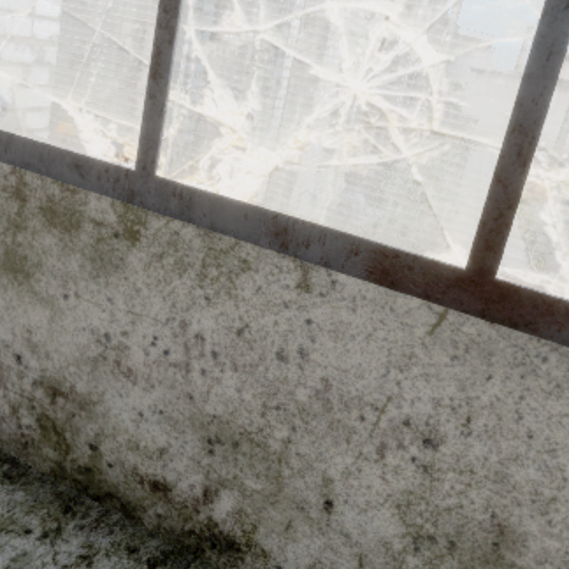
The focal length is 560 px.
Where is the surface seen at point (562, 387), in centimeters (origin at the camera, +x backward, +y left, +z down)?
(-106, -48, 17)

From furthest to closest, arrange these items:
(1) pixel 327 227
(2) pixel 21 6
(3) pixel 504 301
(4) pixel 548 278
(4) pixel 548 278 → (2) pixel 21 6 → (1) pixel 327 227 → (3) pixel 504 301

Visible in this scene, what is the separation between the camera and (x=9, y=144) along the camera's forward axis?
130cm

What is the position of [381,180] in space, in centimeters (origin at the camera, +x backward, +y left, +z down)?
(-2998, -521, -576)

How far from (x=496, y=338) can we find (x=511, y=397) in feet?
0.37

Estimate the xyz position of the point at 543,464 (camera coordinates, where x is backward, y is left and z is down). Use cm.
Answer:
(-112, -46, 31)

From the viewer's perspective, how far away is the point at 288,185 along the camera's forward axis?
12.3 meters

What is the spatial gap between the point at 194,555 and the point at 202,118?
7312 mm

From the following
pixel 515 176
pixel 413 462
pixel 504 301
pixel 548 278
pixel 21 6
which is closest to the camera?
pixel 515 176

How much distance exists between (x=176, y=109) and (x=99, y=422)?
8304 mm

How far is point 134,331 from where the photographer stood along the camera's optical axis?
134 centimetres

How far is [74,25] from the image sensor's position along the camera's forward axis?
29221 mm

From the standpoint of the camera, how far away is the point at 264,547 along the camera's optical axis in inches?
55.2

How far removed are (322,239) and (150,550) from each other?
2.91 ft

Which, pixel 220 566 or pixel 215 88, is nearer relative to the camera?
pixel 220 566

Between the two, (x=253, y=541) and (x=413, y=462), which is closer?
(x=413, y=462)

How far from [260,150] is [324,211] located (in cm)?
929

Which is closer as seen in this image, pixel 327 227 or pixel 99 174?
pixel 327 227

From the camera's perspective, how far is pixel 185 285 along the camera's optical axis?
126 centimetres

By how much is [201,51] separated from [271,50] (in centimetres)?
378

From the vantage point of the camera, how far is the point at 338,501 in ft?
4.25

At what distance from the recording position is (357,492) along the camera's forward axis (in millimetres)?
1272

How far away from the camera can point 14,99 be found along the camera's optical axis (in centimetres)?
570
